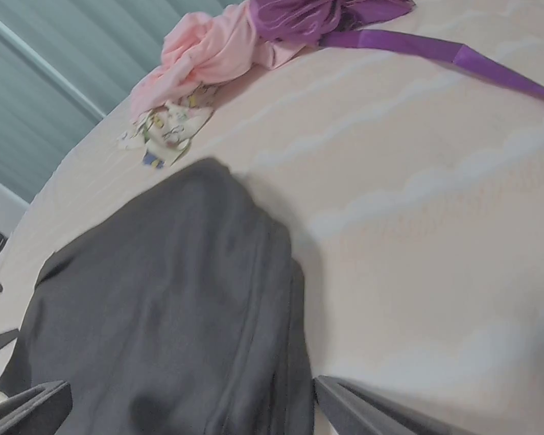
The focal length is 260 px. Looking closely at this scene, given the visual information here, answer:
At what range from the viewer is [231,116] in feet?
0.949

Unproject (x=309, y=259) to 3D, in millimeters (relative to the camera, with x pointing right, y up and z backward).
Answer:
(19, -20, -133)

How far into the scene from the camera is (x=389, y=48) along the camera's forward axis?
216 mm

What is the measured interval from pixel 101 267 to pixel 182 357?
0.115 m

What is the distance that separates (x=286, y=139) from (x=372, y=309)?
143 millimetres

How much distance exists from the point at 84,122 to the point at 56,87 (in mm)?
333

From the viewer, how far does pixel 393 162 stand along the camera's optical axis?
0.479 ft

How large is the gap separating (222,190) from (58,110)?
2.103 m

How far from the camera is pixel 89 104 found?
1481mm

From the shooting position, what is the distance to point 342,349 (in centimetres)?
9.9

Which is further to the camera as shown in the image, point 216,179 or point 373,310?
point 216,179

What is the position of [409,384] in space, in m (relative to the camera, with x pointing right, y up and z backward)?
(0.052, -0.054, -0.081)

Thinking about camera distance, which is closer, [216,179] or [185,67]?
[216,179]

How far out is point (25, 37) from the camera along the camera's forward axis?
3.364 ft

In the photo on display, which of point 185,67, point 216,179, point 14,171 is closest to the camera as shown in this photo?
point 216,179

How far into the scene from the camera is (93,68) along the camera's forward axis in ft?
4.343

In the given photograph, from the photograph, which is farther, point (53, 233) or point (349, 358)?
point (53, 233)

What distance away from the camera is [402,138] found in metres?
0.153

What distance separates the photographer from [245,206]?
140 millimetres

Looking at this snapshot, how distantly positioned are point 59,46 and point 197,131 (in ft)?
5.701

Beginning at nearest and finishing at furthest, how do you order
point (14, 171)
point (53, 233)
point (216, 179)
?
point (216, 179)
point (53, 233)
point (14, 171)

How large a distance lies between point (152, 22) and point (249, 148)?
1.563m

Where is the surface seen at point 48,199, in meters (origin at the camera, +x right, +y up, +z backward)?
(-0.793, 0.091, -0.738)
